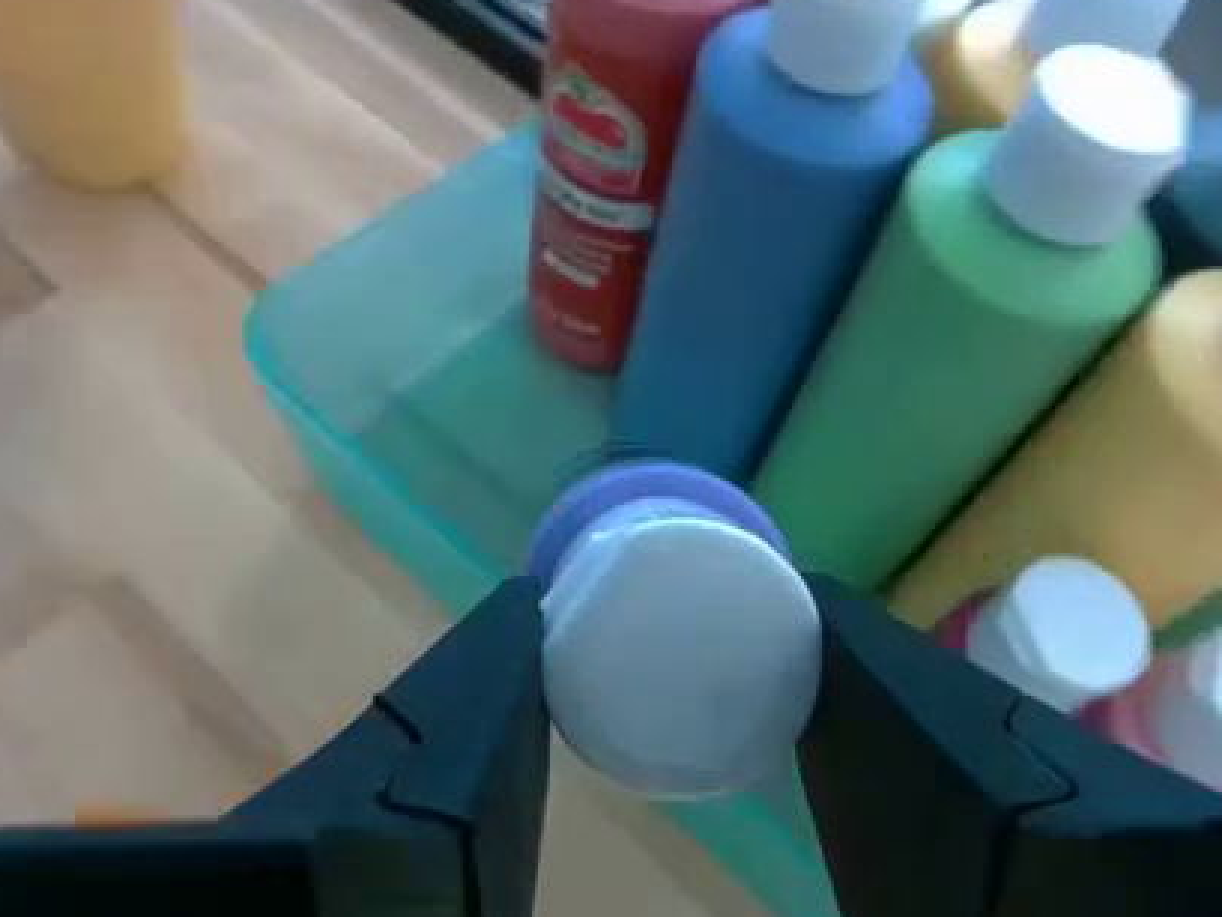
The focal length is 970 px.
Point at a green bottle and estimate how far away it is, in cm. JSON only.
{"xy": [1008, 276], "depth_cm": 17.0}
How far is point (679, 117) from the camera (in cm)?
22.3
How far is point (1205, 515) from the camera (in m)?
0.17
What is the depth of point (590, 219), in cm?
25.6
